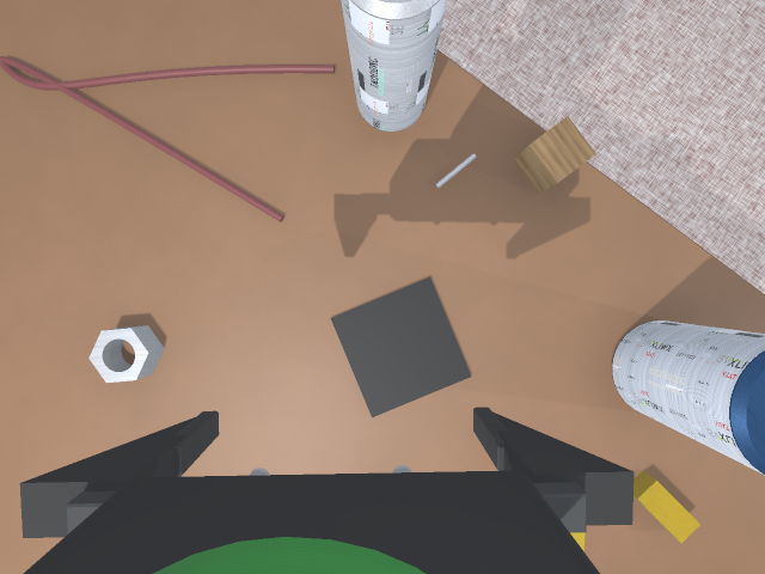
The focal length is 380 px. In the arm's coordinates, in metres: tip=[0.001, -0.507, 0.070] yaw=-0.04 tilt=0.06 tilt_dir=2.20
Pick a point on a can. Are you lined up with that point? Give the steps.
Can: at (392, 56)
Where the gripper would land: (366, 352)
Gap right in the image ~ 0.020 m
Gap up in the image ~ 0.171 m
Image right, in the arm's axes = (cos(yaw), sin(yaw)) = (cos(-0.04), sin(-0.04)) = (0.999, -0.040)
Image up, in the arm's axes = (-sin(yaw), cos(yaw)) = (0.040, 0.999)
Move = gap right * image right + gap up * image up = 0.020 * (0.999, -0.040) + 0.171 * (0.040, 0.999) = (0.027, 0.170) m
Target = tip + move = (0.001, -0.507) + (0.027, 0.170) = (0.028, -0.337) m
Distance to move = sqrt(0.027**2 + 0.170**2) = 0.172 m
Lined up (within 0.02 m)? 0.172 >= 0.02, so no
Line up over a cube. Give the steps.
Cube: at (554, 156)
Where the gripper would land: (366, 352)
Gap right in the image ~ 0.133 m
Gap up in the image ~ 0.141 m
Image right, in the arm's axes = (cos(yaw), sin(yaw)) = (cos(-0.04), sin(-0.04)) = (0.999, -0.040)
Image up, in the arm's axes = (-sin(yaw), cos(yaw)) = (0.040, 0.999)
Move = gap right * image right + gap up * image up = 0.133 * (0.999, -0.040) + 0.141 * (0.040, 0.999) = (0.139, 0.136) m
Target = tip + move = (0.001, -0.507) + (0.139, 0.136) = (0.140, -0.371) m
Distance to move = sqrt(0.139**2 + 0.136**2) = 0.194 m
Lined up already (within 0.02 m)? 0.194 >= 0.02, so no
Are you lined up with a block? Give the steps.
Block: at (663, 507)
Where the gripper would land: (366, 352)
Gap right in the image ~ 0.222 m
Gap up in the image ~ -0.114 m
Image right, in the arm's axes = (cos(yaw), sin(yaw)) = (cos(-0.04), sin(-0.04)) = (0.999, -0.040)
Image up, in the arm's axes = (-sin(yaw), cos(yaw)) = (0.040, 0.999)
Move = gap right * image right + gap up * image up = 0.222 * (0.999, -0.040) + (-0.114) * (0.040, 0.999) = (0.217, -0.123) m
Target = tip + move = (0.001, -0.507) + (0.217, -0.123) = (0.218, -0.630) m
Distance to move = sqrt(0.217**2 + (-0.123)**2) = 0.249 m
Lined up (within 0.02 m)? 0.249 >= 0.02, so no
